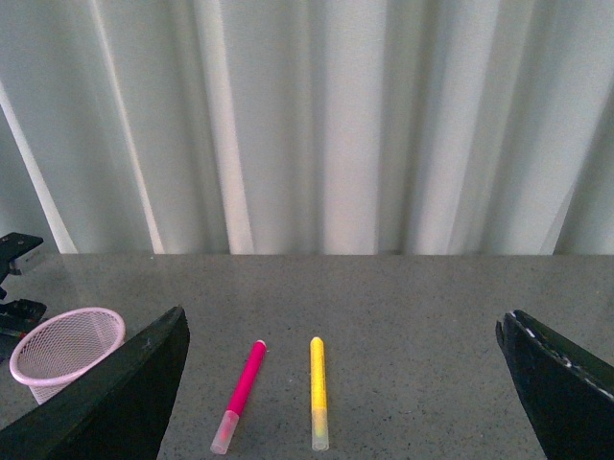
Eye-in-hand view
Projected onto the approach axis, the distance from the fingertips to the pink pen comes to 13.4 cm.
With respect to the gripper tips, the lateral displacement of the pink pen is 8.6 cm to the left.
